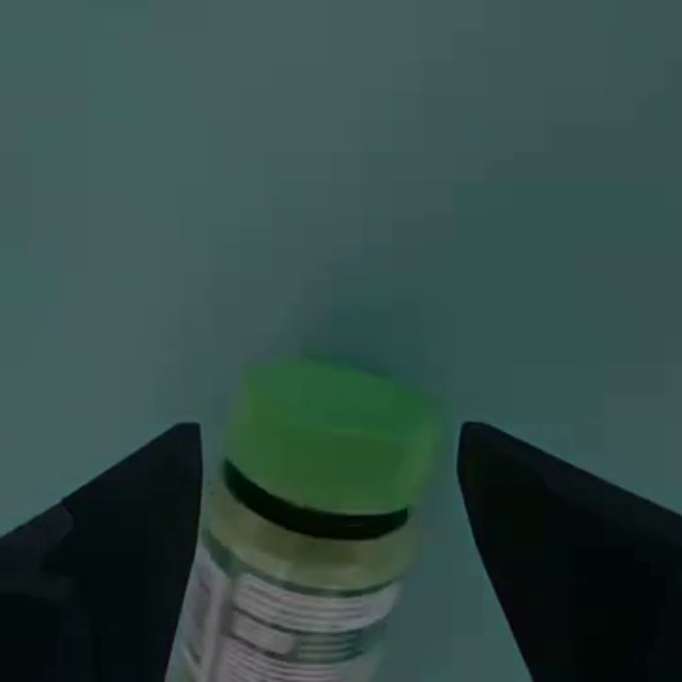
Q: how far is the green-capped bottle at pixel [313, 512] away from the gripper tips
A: 0.026 m.
